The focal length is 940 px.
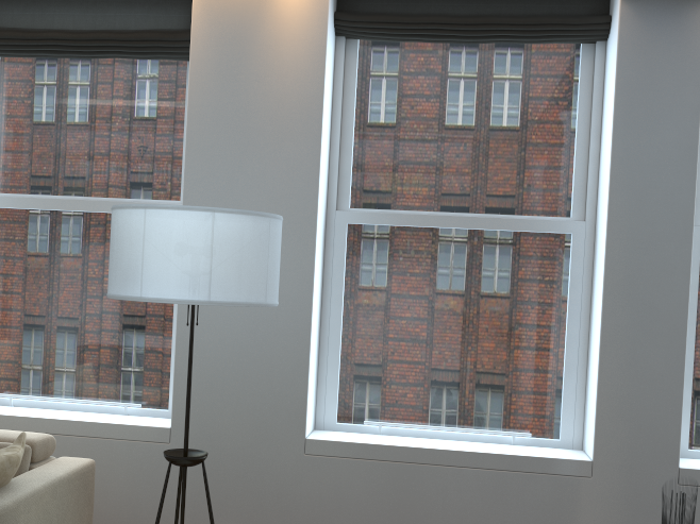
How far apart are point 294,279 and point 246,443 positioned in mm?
868

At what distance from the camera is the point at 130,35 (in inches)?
198

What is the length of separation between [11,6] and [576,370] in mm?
3632

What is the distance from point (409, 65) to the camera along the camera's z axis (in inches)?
199

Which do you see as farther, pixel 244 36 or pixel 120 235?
pixel 244 36

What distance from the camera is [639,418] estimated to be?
453 cm

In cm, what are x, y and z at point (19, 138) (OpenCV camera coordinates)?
(-186, -69, 526)

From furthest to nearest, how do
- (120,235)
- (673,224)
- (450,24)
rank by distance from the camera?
(450,24) → (673,224) → (120,235)

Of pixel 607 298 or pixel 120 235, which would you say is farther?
pixel 607 298

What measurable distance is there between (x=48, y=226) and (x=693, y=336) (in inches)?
137

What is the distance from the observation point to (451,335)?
496 cm

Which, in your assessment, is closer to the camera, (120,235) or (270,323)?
(120,235)

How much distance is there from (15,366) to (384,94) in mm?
2536

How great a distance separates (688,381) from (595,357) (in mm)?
557

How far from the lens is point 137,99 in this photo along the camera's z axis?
520cm

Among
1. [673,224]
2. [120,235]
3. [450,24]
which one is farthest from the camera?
[450,24]

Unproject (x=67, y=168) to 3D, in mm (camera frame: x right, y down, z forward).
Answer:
(-1580, -524, 5230)

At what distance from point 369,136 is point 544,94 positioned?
93 cm

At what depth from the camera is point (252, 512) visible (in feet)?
15.4

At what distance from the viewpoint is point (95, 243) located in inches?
203

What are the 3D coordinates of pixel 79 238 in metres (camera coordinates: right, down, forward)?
(-1.50, -0.13, 5.18)

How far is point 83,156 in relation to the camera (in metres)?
5.22

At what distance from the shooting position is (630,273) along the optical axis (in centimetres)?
456
